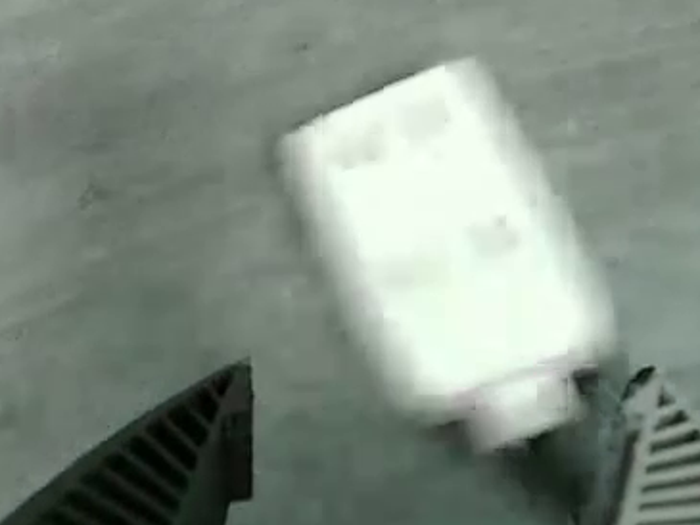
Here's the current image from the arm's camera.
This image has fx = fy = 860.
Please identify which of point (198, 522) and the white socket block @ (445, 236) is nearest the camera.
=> Point (198, 522), I think.
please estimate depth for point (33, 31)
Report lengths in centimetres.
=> 17.1 centimetres or so.
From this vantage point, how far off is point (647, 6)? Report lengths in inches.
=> The depth is 5.3 inches.
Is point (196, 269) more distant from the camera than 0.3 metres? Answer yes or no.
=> no
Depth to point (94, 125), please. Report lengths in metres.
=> Close to 0.158 metres.
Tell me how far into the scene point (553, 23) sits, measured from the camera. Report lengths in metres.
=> I'd estimate 0.138 metres.
